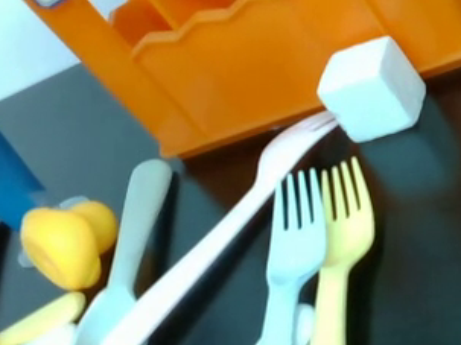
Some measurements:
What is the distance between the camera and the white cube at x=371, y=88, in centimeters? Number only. 40.9
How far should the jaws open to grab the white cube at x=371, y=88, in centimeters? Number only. 4.6
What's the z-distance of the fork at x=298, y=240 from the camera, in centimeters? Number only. 38.2
